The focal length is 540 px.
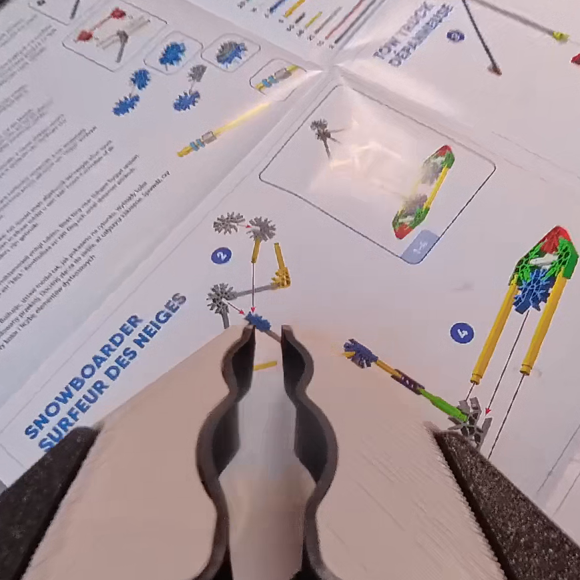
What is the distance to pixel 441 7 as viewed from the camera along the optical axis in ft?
0.79

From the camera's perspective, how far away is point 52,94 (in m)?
0.23

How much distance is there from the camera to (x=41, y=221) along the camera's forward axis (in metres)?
0.20

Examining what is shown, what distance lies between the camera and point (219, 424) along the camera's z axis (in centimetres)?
9.6

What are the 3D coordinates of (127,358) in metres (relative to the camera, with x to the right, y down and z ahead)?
(-0.052, 0.024, 0.168)

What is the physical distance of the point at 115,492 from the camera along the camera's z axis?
0.08 meters

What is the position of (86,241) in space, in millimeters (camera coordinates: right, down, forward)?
(-72, -14, 192)

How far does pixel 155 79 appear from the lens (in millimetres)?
230

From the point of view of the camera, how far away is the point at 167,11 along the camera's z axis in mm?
250

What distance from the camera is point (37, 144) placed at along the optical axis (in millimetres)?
217

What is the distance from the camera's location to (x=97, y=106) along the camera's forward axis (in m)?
0.23
